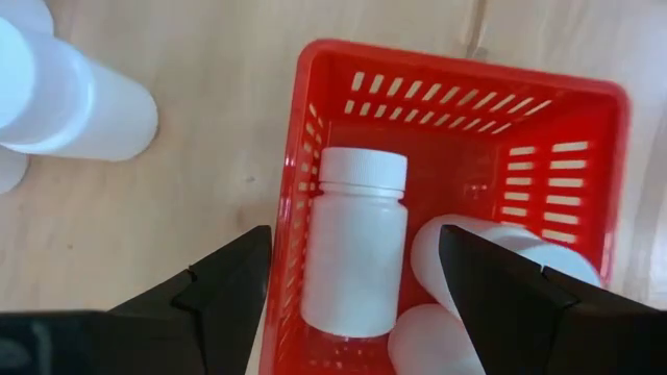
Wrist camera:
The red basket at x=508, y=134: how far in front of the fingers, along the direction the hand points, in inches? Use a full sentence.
The approach-axis offset between the TCP and the red basket at x=508, y=134 is 2.5 inches.
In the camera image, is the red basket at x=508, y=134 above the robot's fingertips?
Yes.
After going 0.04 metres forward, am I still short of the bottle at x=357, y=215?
No.
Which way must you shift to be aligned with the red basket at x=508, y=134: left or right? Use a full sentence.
The side of the gripper that the red basket at x=508, y=134 is on is the right.
